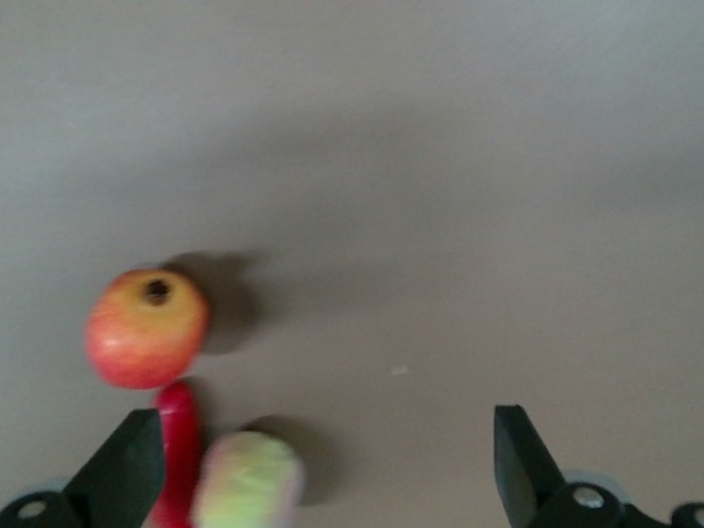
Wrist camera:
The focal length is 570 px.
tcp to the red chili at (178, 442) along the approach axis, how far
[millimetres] 238
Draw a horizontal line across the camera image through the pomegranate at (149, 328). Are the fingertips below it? yes
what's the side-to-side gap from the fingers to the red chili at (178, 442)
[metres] left by 0.126
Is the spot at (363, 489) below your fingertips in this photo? yes
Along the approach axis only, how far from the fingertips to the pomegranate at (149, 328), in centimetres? 19.8
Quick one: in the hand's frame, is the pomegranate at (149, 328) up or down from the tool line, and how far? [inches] down by 1.5
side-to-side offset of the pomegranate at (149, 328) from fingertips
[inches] left by 5.0
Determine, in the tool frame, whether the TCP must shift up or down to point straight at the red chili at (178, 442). down
